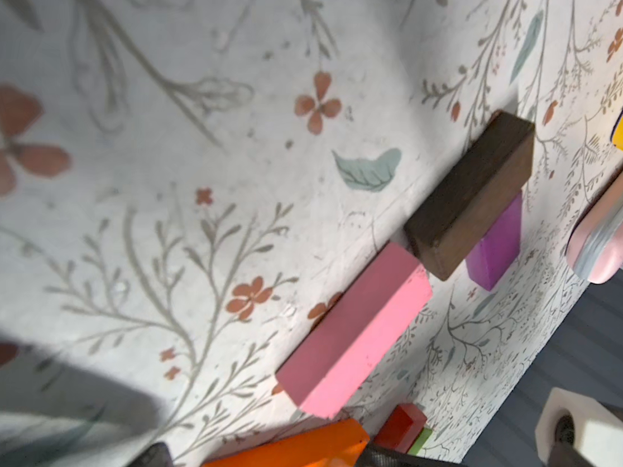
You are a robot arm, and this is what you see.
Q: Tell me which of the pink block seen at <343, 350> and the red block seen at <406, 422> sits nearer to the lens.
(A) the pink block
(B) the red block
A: (A) the pink block
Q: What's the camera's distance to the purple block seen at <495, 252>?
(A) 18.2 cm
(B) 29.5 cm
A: (A) 18.2 cm
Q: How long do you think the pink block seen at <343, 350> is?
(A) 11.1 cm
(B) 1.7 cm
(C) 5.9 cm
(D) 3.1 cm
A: (C) 5.9 cm
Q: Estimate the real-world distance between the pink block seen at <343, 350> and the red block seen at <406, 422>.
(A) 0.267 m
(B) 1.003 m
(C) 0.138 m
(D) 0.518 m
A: (C) 0.138 m
